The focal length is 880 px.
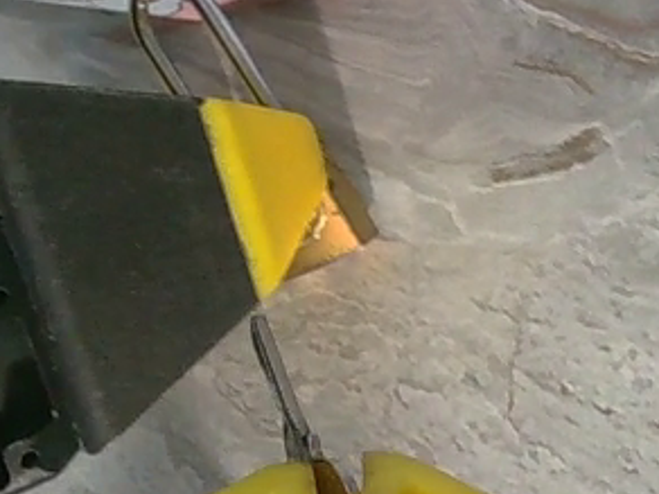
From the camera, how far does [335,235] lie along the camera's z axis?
19.4 cm

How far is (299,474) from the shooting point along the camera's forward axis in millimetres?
89

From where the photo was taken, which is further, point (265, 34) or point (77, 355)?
point (265, 34)

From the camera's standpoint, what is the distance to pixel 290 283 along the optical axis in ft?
0.699

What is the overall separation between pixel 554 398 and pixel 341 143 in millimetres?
74

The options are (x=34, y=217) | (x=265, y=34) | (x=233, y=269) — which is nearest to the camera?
(x=34, y=217)

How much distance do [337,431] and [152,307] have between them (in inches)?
3.38

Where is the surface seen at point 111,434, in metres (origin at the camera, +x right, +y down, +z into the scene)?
(-0.029, 0.025, 0.119)

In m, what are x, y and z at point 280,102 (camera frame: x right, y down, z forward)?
(-0.012, -0.036, 0.216)

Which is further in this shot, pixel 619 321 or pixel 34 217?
pixel 619 321

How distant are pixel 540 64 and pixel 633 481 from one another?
0.078 metres

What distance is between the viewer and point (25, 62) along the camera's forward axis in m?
0.302

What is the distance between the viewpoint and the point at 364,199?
19.7 cm

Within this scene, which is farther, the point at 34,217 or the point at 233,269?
the point at 233,269

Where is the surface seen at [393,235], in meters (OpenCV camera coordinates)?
(0.014, -0.003, 0.192)

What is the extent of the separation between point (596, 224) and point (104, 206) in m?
0.088

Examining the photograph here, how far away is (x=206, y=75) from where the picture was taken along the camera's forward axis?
23.6 centimetres

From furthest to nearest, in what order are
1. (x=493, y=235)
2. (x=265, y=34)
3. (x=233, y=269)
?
(x=265, y=34)
(x=493, y=235)
(x=233, y=269)

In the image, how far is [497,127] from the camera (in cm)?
17.5

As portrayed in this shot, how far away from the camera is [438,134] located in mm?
184

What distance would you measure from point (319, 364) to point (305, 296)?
0.052 feet

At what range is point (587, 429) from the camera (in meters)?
0.161

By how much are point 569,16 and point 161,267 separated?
9.1cm
